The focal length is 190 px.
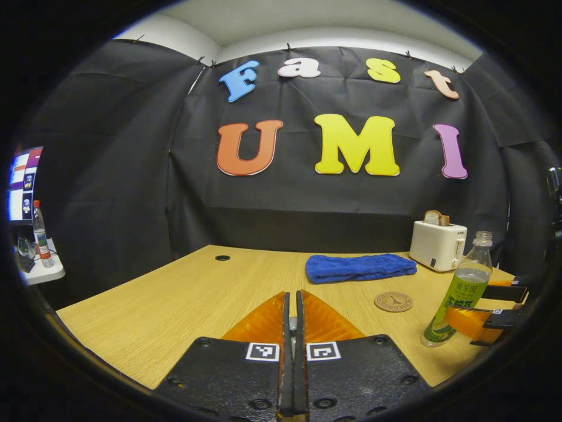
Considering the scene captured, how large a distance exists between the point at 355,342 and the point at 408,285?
0.43 metres

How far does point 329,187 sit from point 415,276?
0.45 metres

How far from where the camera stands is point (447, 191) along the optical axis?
536mm

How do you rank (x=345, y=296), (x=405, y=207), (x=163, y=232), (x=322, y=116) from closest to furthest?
(x=345, y=296) → (x=405, y=207) → (x=322, y=116) → (x=163, y=232)

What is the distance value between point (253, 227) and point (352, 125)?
1.987 feet

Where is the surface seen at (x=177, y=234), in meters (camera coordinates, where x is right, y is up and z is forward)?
(-0.501, -0.123, 0.802)

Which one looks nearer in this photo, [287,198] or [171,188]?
[287,198]

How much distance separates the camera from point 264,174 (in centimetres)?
70.6

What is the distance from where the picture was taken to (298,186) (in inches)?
26.65

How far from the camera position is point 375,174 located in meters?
0.61

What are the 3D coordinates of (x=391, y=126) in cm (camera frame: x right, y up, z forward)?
(43.7, 39.1, 58.7)

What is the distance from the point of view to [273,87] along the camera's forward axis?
2.310 ft

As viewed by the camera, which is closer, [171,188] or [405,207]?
[405,207]

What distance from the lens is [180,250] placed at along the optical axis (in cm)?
80.5

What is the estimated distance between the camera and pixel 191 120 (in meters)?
0.77

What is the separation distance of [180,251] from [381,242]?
35.46 inches

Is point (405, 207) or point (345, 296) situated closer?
point (345, 296)

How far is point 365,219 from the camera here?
24.46 inches

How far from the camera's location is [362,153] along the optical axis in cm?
62.3

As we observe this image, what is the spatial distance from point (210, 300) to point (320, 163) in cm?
60.3

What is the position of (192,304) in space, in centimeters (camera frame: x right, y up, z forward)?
(-17.9, -20.8, 30.0)

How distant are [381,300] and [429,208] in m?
0.50

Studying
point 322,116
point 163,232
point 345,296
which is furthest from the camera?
point 163,232
